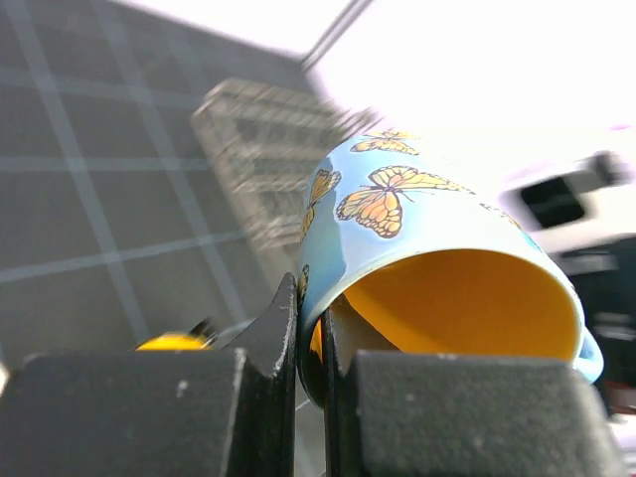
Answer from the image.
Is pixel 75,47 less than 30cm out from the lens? no
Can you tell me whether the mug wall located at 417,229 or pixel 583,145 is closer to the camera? the mug wall located at 417,229
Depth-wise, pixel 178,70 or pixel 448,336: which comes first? Pixel 448,336 is the nearer one.
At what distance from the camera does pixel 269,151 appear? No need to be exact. Looks like 65cm.
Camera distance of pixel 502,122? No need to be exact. Its depth is about 71cm.
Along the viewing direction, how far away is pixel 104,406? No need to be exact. It's 3cm away.
